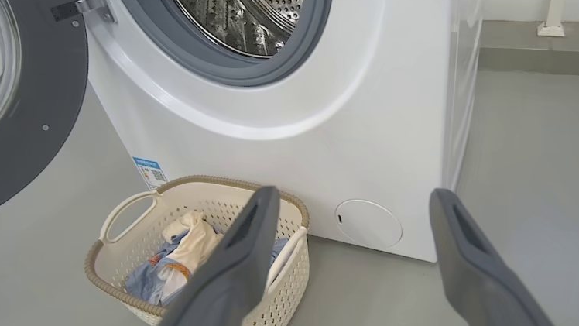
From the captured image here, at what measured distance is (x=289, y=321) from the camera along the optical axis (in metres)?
0.55

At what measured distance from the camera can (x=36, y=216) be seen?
88.5 centimetres

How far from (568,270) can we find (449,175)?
23.2cm

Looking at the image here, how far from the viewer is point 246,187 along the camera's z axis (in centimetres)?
60.4

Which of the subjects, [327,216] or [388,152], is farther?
[327,216]

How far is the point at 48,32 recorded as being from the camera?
1.671ft

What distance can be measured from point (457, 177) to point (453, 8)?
1.306ft

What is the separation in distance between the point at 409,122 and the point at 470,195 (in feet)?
1.05

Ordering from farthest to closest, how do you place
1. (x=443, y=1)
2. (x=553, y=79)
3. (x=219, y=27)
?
1. (x=553, y=79)
2. (x=219, y=27)
3. (x=443, y=1)

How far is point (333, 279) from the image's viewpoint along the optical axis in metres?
0.59

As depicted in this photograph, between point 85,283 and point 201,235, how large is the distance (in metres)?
0.26

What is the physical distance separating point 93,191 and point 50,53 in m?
0.46

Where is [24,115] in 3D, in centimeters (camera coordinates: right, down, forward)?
(-33.3, -6.1, 52.3)

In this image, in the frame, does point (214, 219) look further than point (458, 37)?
Yes

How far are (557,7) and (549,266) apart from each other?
787mm

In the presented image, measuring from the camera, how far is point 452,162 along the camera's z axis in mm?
489

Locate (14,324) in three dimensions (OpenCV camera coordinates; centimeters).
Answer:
(-42.7, 25.2, 66.2)

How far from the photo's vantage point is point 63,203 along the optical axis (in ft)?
2.96

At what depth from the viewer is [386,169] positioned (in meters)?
0.47

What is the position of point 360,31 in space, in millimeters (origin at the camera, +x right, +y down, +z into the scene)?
(76, -141, 397)

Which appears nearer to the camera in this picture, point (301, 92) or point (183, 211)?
point (301, 92)

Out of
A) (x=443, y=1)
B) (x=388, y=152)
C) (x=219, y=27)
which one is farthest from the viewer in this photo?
(x=219, y=27)

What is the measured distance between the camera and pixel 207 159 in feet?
2.11
